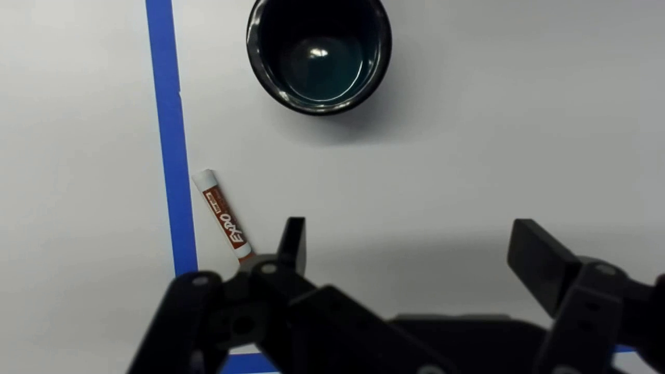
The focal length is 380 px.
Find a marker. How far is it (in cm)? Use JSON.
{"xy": [223, 212], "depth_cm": 37.0}
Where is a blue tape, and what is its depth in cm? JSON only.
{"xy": [168, 129], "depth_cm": 36.7}
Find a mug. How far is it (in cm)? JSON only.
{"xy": [322, 67], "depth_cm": 34.9}
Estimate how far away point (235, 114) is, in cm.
36.7
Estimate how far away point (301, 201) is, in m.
0.383
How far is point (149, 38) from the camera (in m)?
0.353
